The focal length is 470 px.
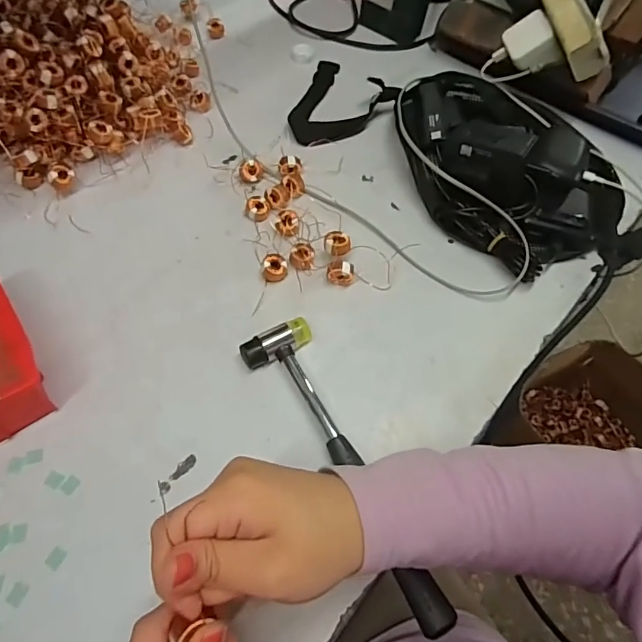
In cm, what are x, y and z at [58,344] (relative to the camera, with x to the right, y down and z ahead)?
(-22.8, 1.8, 39.9)

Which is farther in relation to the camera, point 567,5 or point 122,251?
point 567,5

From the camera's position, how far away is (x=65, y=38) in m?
0.486

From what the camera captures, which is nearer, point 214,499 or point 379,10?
point 214,499

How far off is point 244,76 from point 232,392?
0.424 metres

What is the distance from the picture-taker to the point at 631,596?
0.930 ft

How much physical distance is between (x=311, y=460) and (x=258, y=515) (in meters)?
0.140

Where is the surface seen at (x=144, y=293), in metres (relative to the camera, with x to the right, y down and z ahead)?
(-0.166, -0.028, 0.430)

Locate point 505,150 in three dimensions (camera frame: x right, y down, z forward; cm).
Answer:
(17.5, -16.6, 45.2)

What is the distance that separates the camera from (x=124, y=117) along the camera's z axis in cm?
49.1

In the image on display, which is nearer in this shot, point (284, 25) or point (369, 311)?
point (369, 311)

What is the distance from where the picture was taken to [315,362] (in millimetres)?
411

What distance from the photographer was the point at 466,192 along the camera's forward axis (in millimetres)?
479

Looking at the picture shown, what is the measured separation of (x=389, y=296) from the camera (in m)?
0.458

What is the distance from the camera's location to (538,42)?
1.745 ft

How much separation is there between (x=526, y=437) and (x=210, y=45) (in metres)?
0.785

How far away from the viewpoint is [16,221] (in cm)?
44.8

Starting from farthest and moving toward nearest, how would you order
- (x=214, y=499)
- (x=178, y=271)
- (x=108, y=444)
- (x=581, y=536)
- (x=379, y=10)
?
(x=379, y=10), (x=178, y=271), (x=108, y=444), (x=581, y=536), (x=214, y=499)

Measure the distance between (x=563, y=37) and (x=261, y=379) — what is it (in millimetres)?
484

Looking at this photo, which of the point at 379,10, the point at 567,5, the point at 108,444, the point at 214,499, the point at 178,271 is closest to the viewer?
the point at 214,499

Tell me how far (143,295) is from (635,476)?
39.3cm

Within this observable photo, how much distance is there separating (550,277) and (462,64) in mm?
369

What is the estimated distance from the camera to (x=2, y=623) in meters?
0.305
